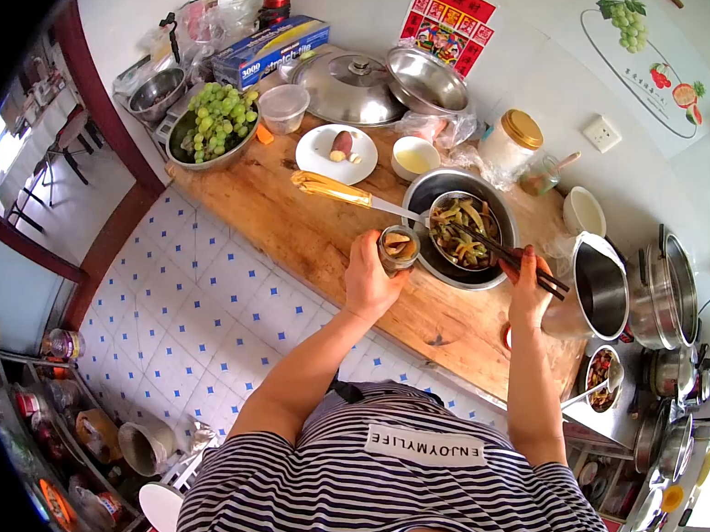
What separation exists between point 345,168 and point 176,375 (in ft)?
4.460

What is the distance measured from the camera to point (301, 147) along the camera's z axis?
1.857 ft

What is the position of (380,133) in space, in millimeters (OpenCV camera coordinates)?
(52, -319, 621)

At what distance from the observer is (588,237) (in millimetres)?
448

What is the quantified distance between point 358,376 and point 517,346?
1.018 m

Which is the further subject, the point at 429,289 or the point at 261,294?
the point at 261,294

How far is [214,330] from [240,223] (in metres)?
0.970

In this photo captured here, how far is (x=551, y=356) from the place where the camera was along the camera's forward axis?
534 millimetres

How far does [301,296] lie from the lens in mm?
1374

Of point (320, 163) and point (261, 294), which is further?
point (261, 294)

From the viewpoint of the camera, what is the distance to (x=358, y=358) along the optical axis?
1.298m

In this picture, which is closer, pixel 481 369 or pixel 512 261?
pixel 512 261

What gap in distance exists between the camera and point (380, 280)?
15.85 inches

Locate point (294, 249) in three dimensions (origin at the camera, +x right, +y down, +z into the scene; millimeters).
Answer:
(-115, -31, 523)

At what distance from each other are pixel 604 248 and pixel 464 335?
392 millimetres

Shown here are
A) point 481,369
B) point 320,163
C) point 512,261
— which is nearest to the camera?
point 512,261

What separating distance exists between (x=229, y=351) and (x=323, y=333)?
1101 mm

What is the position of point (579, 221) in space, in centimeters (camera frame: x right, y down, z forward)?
(58.5, -12.7, 56.3)

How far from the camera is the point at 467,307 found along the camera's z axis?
531mm

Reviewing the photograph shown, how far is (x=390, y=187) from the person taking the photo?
586 mm

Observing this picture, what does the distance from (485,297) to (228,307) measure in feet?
3.935

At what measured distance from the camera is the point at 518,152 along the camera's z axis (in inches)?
22.95

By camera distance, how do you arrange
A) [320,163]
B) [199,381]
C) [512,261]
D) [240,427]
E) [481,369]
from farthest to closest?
[199,381]
[320,163]
[481,369]
[512,261]
[240,427]
